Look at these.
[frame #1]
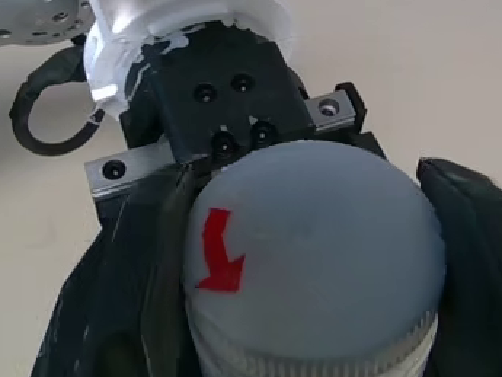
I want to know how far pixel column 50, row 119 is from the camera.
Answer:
Approximately 17.4 in.
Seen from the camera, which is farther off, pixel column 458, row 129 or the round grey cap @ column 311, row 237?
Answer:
Pixel column 458, row 129.
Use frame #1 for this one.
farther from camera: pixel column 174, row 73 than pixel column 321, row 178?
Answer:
Yes.
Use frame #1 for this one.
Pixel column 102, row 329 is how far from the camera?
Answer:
Approximately 3.1 in.
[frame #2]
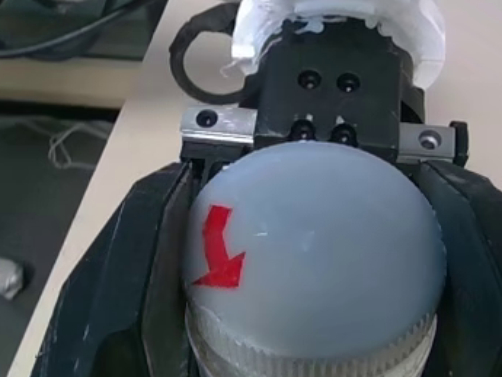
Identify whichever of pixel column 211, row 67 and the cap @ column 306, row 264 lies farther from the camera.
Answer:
Pixel column 211, row 67.
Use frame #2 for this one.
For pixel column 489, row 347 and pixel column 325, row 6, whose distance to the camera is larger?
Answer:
Pixel column 325, row 6.
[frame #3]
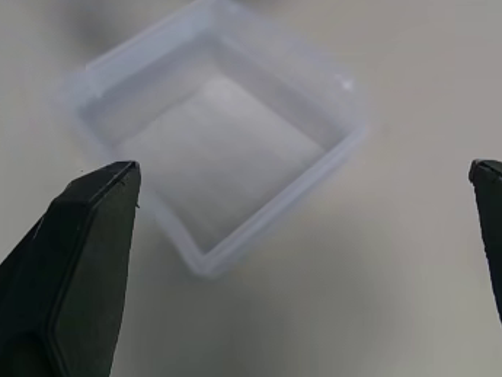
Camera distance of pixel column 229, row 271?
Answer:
Approximately 10.3 in.
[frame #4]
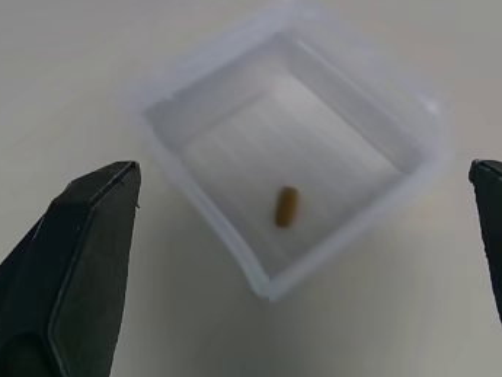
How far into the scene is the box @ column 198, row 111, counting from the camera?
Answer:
Approximately 12.1 in.
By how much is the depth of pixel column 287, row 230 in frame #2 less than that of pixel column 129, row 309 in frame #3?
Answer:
5.9 in.
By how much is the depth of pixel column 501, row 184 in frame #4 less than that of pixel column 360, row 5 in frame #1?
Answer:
17.7 in.
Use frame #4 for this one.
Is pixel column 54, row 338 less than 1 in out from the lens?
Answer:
No.
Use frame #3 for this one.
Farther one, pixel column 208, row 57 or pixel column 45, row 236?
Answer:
Pixel column 208, row 57.
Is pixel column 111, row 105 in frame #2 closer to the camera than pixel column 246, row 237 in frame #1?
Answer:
No.
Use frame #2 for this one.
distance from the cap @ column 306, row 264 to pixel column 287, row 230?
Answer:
Approximately 0.3 in.
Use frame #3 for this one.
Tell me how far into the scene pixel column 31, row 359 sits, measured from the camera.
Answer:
Approximately 3.1 in.
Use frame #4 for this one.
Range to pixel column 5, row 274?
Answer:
Approximately 3.4 in.
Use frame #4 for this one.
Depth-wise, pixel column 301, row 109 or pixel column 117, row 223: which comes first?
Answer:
Pixel column 117, row 223.
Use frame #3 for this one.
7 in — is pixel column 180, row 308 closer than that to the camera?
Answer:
No.
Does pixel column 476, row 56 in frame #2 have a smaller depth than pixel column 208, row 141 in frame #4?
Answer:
No.
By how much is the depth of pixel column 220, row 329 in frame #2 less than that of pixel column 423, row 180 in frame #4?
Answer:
7.0 in.
